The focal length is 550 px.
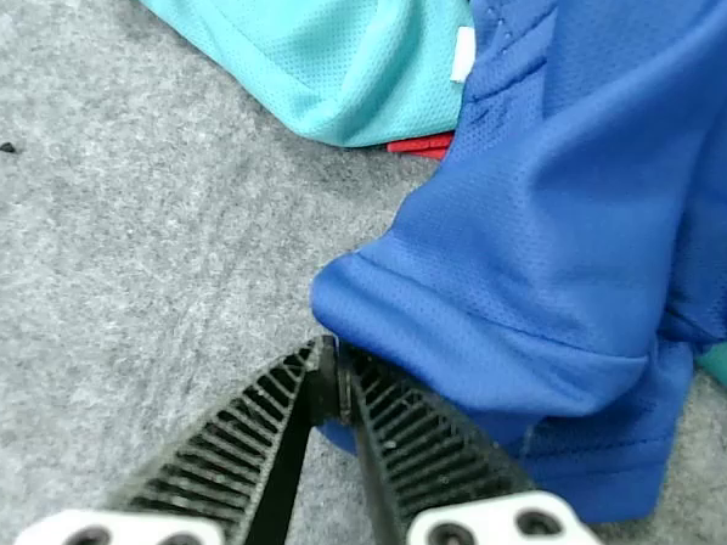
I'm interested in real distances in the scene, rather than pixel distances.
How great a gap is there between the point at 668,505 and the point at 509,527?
81mm

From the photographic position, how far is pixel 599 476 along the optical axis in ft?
0.403

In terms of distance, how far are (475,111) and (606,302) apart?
6.1 centimetres

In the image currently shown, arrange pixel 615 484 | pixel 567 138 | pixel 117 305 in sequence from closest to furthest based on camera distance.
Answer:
pixel 567 138 < pixel 615 484 < pixel 117 305

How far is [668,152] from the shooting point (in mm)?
101

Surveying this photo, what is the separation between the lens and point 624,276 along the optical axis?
10.2cm

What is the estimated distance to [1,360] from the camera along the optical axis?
0.502 feet

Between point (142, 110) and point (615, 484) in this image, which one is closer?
point (615, 484)

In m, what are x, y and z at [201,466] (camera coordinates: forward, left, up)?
(0.090, 0.026, -0.031)

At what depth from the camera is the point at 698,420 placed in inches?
5.34

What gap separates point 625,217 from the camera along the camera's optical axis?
0.335 feet

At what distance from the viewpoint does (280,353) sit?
0.148 meters

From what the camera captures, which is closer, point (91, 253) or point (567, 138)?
point (567, 138)

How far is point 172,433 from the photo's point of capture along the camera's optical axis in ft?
0.476

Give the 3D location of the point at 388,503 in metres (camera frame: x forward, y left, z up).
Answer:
(0.083, -0.004, -0.034)

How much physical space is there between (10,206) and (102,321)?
47 mm

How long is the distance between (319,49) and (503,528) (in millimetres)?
125

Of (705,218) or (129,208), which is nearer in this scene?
(705,218)

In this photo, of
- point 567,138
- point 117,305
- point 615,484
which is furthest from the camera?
point 117,305

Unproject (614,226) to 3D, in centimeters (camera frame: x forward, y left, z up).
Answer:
(10.2, -4.6, 0.8)

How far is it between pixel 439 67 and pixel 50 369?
0.132m

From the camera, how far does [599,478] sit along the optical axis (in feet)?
0.403

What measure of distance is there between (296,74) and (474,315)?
85 millimetres
